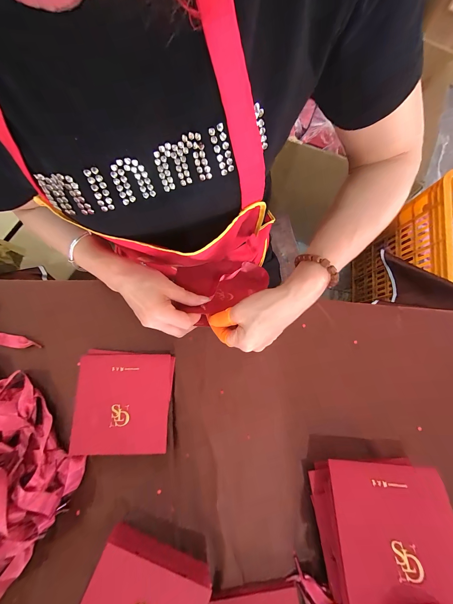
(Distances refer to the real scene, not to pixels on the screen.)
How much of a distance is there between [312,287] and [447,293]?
479mm

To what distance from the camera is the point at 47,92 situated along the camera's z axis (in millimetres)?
145

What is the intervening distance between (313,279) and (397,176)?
0.135 metres

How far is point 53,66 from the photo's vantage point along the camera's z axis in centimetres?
13.9

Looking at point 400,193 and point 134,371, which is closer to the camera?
point 400,193

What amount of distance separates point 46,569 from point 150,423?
24.6 cm

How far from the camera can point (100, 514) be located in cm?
32.8

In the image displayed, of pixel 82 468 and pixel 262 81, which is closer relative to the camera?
pixel 262 81

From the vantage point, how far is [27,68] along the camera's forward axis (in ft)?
0.445

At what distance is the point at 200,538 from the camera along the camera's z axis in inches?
12.82

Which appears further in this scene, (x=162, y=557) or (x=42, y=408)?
(x=42, y=408)

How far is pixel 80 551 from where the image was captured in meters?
0.327

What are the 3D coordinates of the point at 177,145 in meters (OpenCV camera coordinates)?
(-0.039, -0.123, 0.178)

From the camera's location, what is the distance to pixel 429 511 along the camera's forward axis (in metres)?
0.273

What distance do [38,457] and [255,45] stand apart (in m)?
0.527

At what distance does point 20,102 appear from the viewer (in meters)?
0.144

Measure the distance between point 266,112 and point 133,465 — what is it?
1.519ft

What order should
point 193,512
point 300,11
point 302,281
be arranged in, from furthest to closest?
point 193,512, point 302,281, point 300,11

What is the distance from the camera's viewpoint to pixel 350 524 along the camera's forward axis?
26.7 cm

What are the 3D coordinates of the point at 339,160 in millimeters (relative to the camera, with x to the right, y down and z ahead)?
(285, -357, 572)

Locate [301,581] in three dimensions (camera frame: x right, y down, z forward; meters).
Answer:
(0.101, 0.378, 0.307)

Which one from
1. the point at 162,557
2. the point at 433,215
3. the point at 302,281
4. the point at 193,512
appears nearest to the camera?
the point at 302,281

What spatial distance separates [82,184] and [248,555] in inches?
19.62
